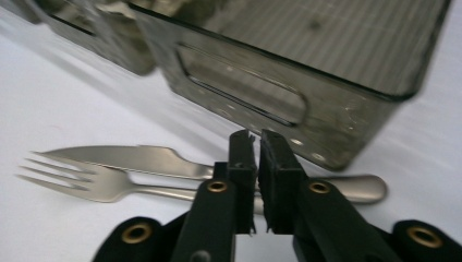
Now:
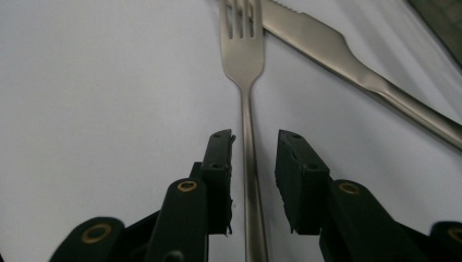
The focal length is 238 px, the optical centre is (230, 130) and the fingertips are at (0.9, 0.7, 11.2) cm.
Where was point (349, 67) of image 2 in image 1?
[183, 169]
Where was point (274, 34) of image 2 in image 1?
[119, 167]
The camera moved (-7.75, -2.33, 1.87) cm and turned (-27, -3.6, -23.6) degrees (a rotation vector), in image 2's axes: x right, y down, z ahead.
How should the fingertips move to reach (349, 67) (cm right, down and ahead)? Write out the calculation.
In image 1: (183, 169)
Lens distortion: small
Corrected for the turn = (183, 169) rotated by (27, 3.6, 23.6) degrees = (208, 37)
Disparity in x = 208 - 349 = -141 px
Pixels from centre = 208 - 230 = -22 px
Depth = (focal length × move right - pixels from centre × move ahead) / disparity = (238 × (-7.75) - (-22) × 1.87) / (-141) = (-1844.5 - (-41.14)) / (-141) = -1803.36 / (-141) = 12.8 cm
Right of the camera = (x - centre x) × depth / focal length = (349 - 230) × 12.8 / 238 = 6.4 cm
Down from the camera = (y - centre y) × depth / focal length = (67 - 130) × 12.8 / 238 = -3.4 cm
Offset = (right, down, depth) - fingertips = (6.4, -3.4, 12.8) - (0.9, 0.7, 11.2) = (5.5, -4.1, 1.6) cm
Would closing now pinch that exact spot? no
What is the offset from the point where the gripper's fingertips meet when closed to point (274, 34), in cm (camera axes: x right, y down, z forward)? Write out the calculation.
In image 1: (119, 167)
Lens distortion: small
Corrected for the turn = (119, 167) rotated by (27, 3.6, 23.6) degrees = (146, 7)
Disparity in x = 146 - 274 = -128 px
Pixels from centre = 146 - 230 = -84 px
Depth = (focal length × move right - pixels from centre × move ahead) / disparity = (238 × (-7.75) - (-84) × 1.87) / (-128) = (-1844.5 - (-157.08)) / (-128) = -1687.42 / (-128) = 13.2 cm
Right of the camera = (x - centre x) × depth / focal length = (274 - 230) × 13.2 / 238 = 2.4 cm
Down from the camera = (y - centre y) × depth / focal length = (34 - 130) × 13.2 / 238 = -5.3 cm
Offset = (right, down, depth) - fingertips = (2.4, -5.3, 13.2) - (0.9, 0.7, 11.2) = (1.5, -6.0, 2.0) cm
Would closing now pinch that exact spot? no
